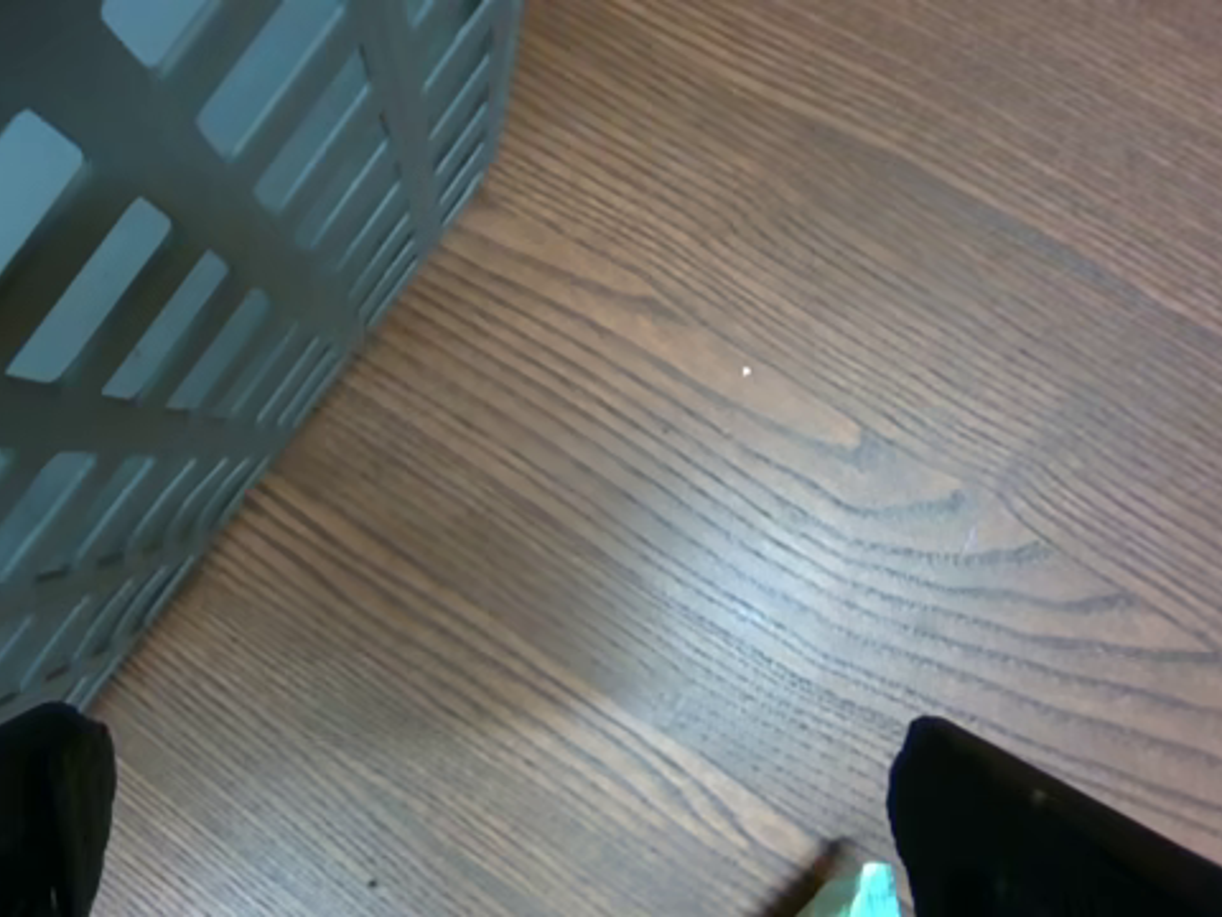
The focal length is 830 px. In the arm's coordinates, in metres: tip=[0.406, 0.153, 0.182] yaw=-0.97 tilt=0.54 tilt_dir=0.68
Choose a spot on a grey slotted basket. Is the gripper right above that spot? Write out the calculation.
Grey slotted basket: at (62, 217)
Where the gripper would land: (515, 606)
Error right in the picture ≈ -0.050 m
Error up in the picture ≈ 0.061 m
Picture right, in the arm's axes = (cos(yaw), sin(yaw)) = (cos(-0.97), sin(-0.97)) = (0.565, -0.825)
Picture up, in the arm's axes = (-sin(yaw), cos(yaw)) = (0.825, 0.565)
Move = error right × picture right + error up × picture up = -0.050 × (0.565, -0.825) + 0.061 × (0.825, 0.565) = (0.022, 0.076) m
Target = tip + move = (0.406, 0.153) + (0.022, 0.076) = (0.428, 0.229) m
Length of the move = √(0.022² + 0.076²) = 0.079 m
Lined up (within 0.02 m)? 0.079 ≥ 0.02, so no
